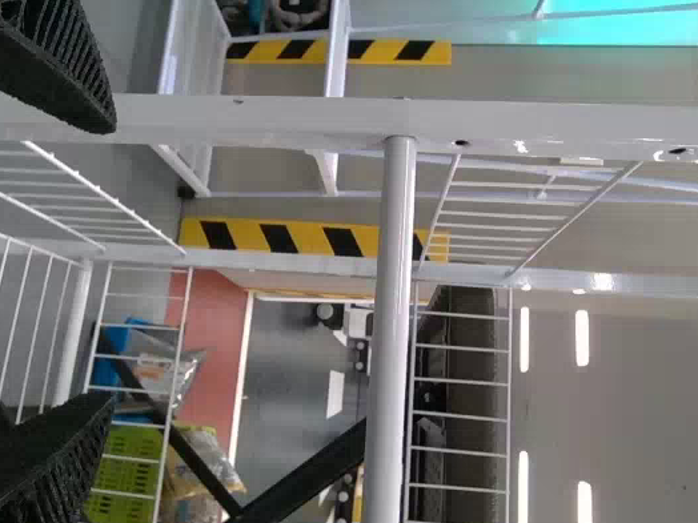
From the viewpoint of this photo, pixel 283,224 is 5.0 ft away.
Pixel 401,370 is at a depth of 0.6 ft.
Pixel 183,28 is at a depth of 4.6 ft.
